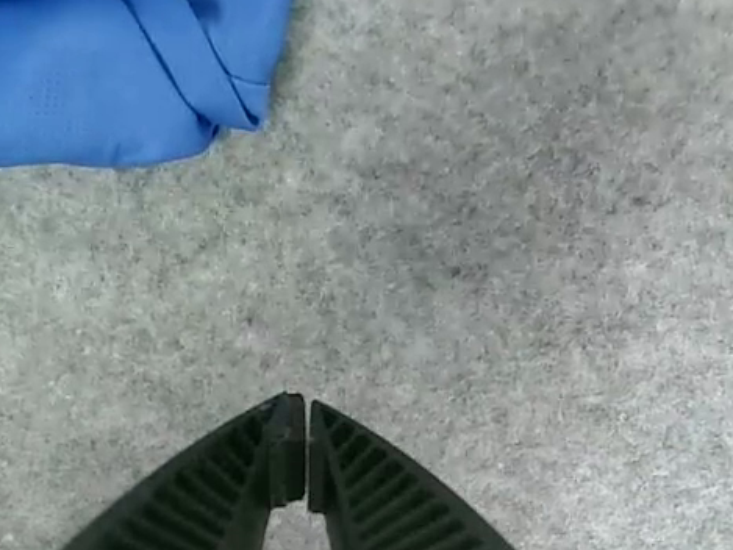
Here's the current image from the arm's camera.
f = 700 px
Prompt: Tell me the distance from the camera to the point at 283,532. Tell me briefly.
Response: Around 19.9 centimetres.

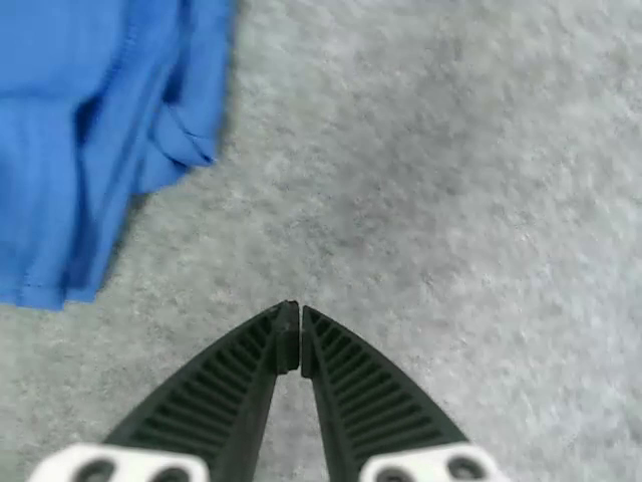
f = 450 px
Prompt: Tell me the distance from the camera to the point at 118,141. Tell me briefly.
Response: Around 16.1 centimetres.

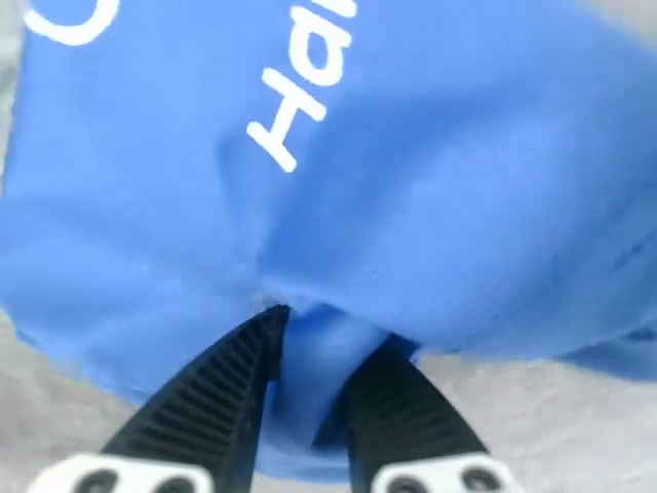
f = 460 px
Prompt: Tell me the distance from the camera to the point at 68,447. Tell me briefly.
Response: Around 21.2 centimetres.

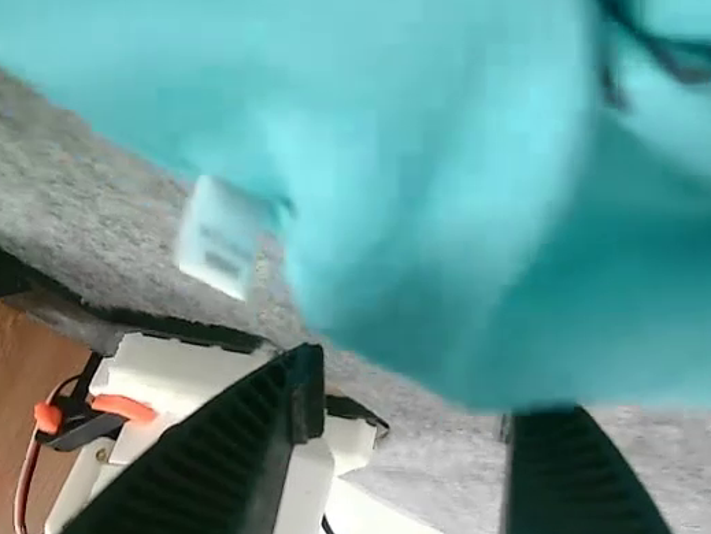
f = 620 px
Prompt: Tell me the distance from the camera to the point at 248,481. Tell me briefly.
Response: Around 9.2 centimetres.

